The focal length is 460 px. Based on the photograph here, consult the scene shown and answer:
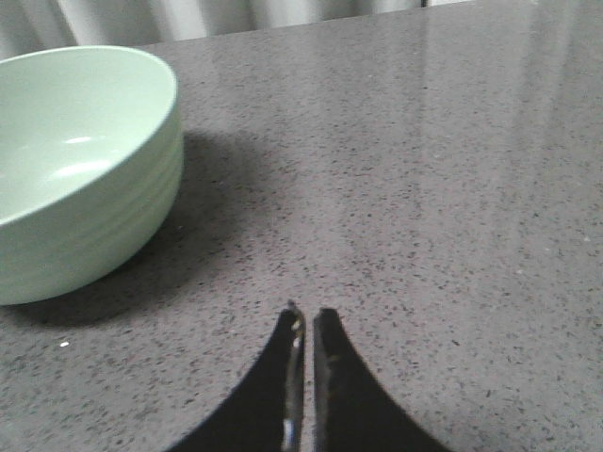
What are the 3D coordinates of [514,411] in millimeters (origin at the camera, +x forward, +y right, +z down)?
(205, 92, 86)

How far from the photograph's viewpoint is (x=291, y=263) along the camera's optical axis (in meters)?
0.284

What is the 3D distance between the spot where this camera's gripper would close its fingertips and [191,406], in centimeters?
13.3

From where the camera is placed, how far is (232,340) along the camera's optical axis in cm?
24.8

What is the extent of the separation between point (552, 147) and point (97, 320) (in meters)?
0.326

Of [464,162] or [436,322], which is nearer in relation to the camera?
[436,322]

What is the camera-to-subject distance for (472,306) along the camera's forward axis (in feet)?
0.808

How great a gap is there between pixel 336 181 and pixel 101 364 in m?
0.191

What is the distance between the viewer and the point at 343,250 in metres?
0.286

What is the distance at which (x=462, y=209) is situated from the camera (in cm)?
30.1

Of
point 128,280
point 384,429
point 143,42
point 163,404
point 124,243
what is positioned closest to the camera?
point 384,429

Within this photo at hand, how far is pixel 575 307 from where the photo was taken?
240 millimetres

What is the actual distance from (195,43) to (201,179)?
277 millimetres

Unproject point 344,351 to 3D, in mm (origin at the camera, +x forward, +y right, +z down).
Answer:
(90, 8, 26)

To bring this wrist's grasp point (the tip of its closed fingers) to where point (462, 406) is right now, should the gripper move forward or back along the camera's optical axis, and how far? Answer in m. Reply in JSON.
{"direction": "forward", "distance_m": 0.092}

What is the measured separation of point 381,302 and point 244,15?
463mm

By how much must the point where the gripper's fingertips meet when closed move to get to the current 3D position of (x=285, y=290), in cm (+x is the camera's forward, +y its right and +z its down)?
(15.1, -1.2, 1.1)

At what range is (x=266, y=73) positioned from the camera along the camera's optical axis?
0.481 metres

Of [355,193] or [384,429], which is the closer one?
[384,429]

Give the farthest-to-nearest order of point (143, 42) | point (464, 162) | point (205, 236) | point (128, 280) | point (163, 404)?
point (143, 42), point (464, 162), point (205, 236), point (128, 280), point (163, 404)

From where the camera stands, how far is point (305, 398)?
9.8 cm

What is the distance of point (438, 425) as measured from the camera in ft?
0.670

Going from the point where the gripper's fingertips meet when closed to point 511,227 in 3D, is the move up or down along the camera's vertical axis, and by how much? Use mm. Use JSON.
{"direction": "up", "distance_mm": 25}

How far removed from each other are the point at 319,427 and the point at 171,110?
0.207m

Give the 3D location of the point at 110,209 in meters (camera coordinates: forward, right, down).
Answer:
(0.223, -0.093, -0.003)

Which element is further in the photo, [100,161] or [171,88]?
[100,161]

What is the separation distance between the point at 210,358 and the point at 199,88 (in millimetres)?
316
